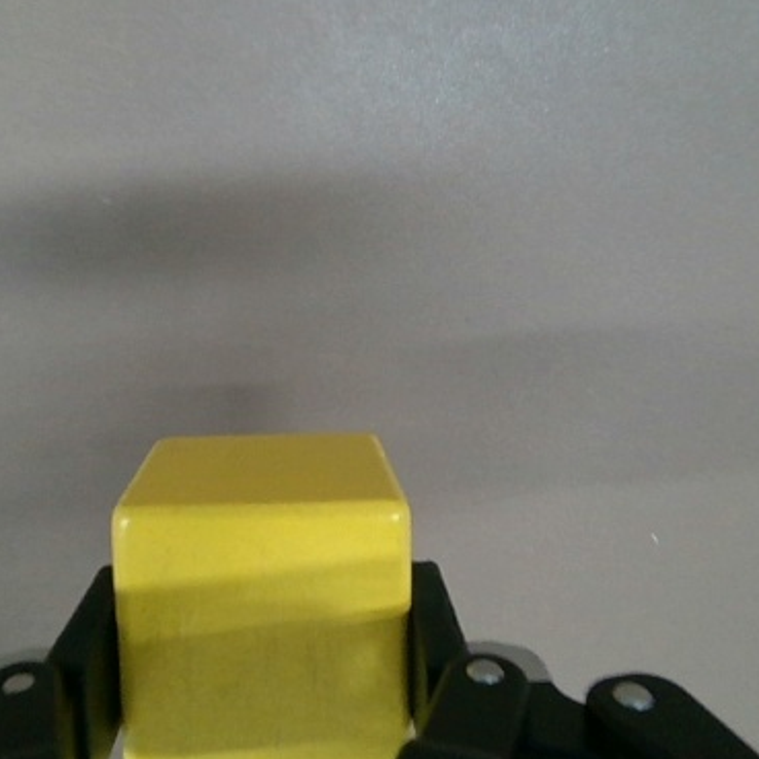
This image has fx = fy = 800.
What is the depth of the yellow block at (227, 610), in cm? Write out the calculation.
True span: about 4.7 cm
Edges: (119, 613), (409, 607)
Apparent span = sqrt((409 - 119)^2 + (613 - 607)^2) = 290 px
Depth = focal length * true span / apparent span = 800 * 4.7 / 290 = 13.0 cm
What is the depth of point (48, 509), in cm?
25.8
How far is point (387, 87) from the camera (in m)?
0.230
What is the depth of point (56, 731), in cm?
10.0
